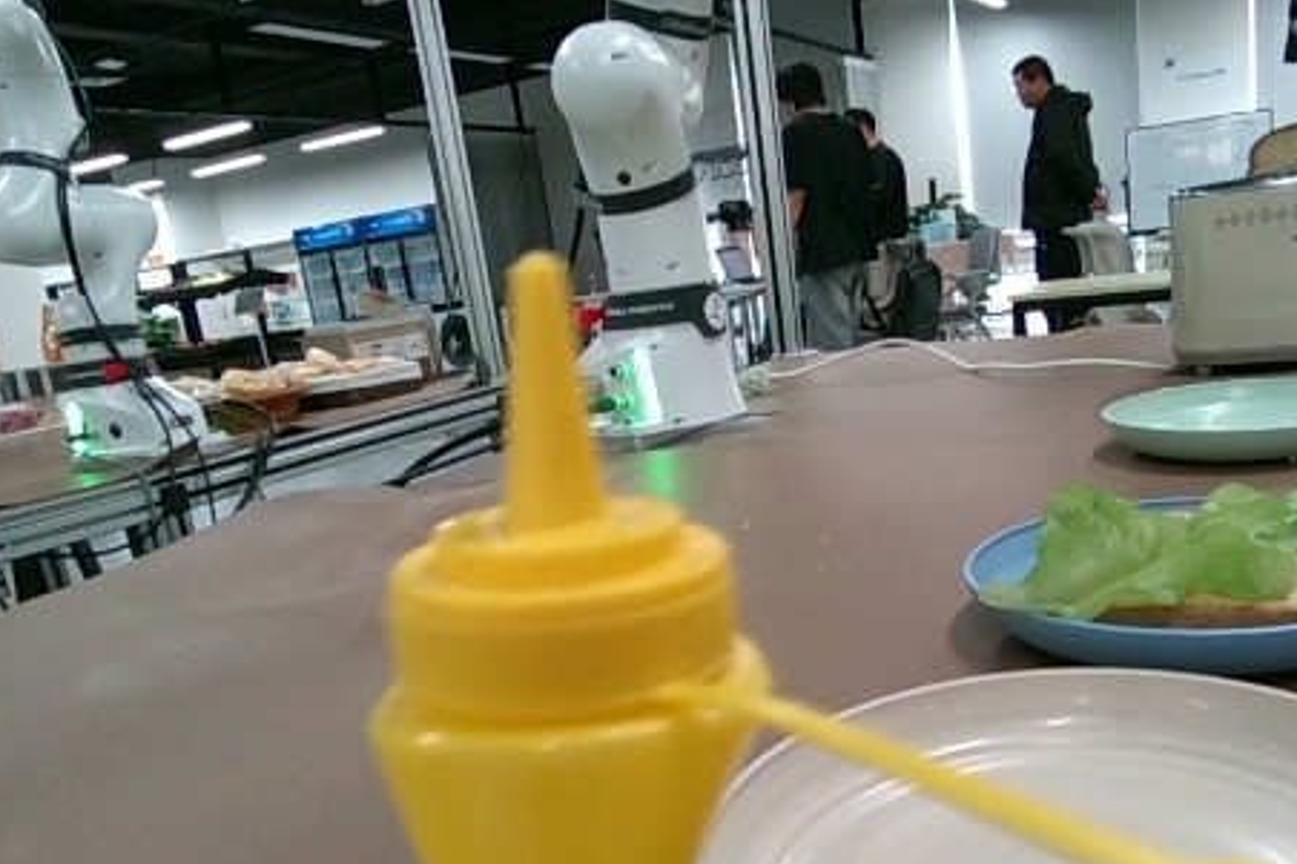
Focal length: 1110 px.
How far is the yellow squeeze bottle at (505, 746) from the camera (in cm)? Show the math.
Actual span: about 3.6 cm
Edge pixels: (377, 746), (741, 746)
Span in the image = 741 - 377 = 364 px
Depth = focal length * actual span / span in the image = 1110 * 3.6 / 364 = 11.0 cm
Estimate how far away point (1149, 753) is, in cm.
34.2
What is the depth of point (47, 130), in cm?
156.2
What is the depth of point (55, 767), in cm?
47.5
